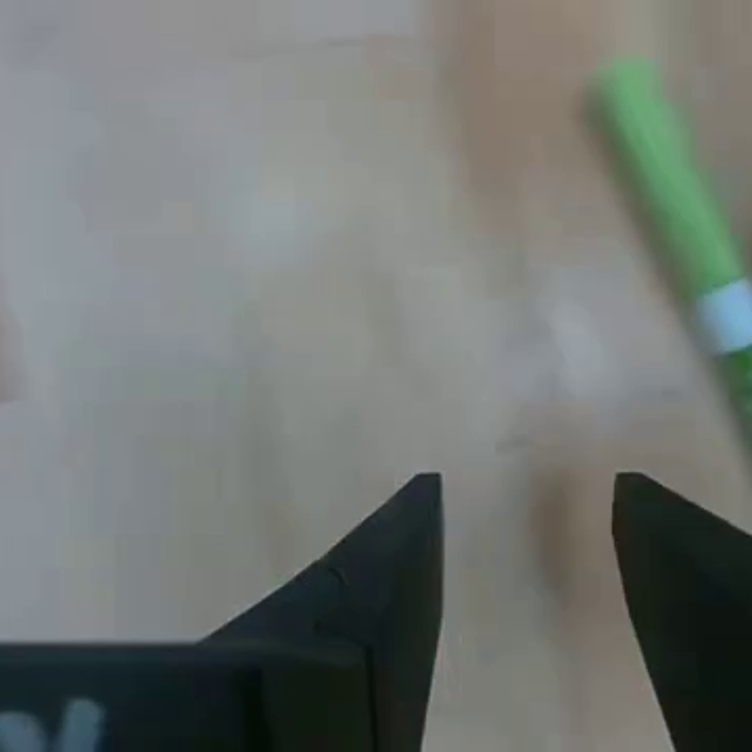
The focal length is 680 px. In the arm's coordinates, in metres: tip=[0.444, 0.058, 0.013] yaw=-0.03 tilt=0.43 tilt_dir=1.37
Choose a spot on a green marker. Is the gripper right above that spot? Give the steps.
Green marker: at (650, 134)
Going straight down, the gripper lands at: (510, 485)
Error right in the image ≈ 0.026 m
Error up in the image ≈ 0.068 m
Image right, in the arm's axes = (cos(yaw), sin(yaw)) = (cos(-0.03), sin(-0.03)) = (1.000, -0.030)
Image up, in the arm's axes = (-sin(yaw), cos(yaw)) = (0.030, 1.000)
Move = error right × image right + error up × image up = 0.026 × (1.000, -0.030) + 0.068 × (0.030, 1.000) = (0.028, 0.067) m
Goal = tip + move = (0.444, 0.058) + (0.028, 0.067) = (0.472, 0.125) m
Distance to move = √(0.028² + 0.067²) = 0.073 m
Lined up (within 0.02 m)? 0.073 ≥ 0.02, so no
